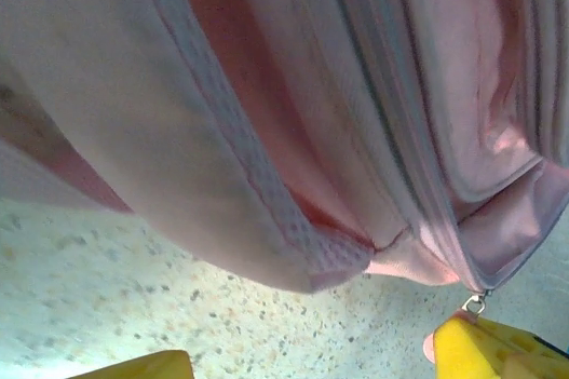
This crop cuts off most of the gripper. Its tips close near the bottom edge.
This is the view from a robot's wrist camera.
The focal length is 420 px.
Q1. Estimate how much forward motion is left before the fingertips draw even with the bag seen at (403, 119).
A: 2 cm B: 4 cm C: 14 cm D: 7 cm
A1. B

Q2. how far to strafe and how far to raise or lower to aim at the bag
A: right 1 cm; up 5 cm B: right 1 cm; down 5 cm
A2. A

